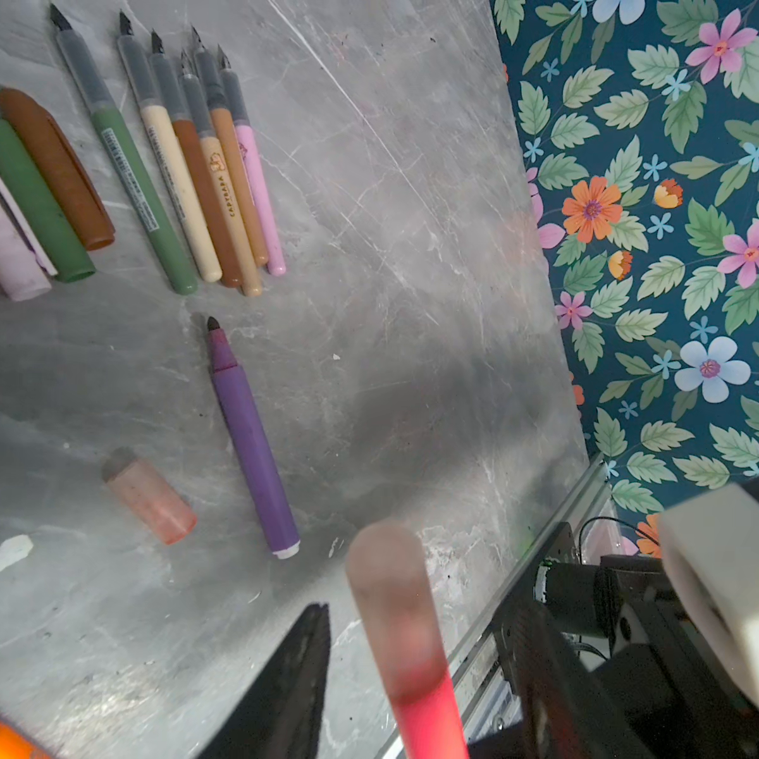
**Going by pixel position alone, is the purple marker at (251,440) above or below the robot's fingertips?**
In the image, the purple marker at (251,440) is above the robot's fingertips.

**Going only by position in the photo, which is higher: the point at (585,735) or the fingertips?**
In the photo, the fingertips appear higher than the point at (585,735).

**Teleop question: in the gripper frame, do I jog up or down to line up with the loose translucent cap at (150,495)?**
Move the gripper down.

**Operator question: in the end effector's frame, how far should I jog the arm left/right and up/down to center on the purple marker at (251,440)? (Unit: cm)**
Move 8.8 cm left and 3.4 cm down.

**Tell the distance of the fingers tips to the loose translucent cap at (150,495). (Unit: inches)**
That's about 5.6 in.

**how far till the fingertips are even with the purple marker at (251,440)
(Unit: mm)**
Roughly 122 mm ahead of the tips.

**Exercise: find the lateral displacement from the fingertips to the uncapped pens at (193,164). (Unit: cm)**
That's 11.8 cm left.

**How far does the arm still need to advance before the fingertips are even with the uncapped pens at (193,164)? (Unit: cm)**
Around 18.5 cm forward.

